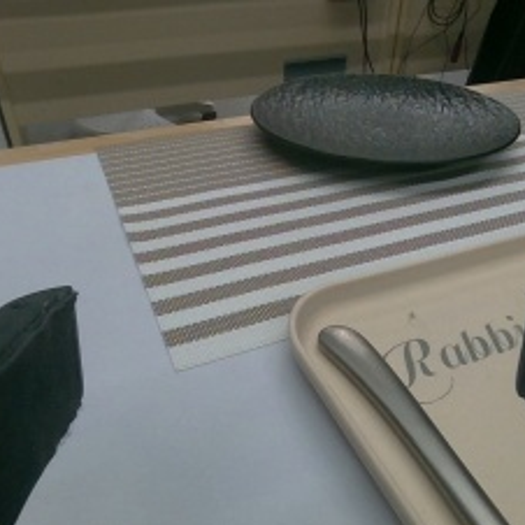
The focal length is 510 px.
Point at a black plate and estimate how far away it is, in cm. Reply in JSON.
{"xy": [379, 119], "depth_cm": 42.0}
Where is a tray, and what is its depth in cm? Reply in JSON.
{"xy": [437, 310], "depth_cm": 23.3}
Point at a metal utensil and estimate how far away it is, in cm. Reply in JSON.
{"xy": [344, 344], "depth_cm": 20.6}
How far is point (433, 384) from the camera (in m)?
0.197
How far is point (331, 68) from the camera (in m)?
1.555
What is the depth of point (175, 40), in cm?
134.6
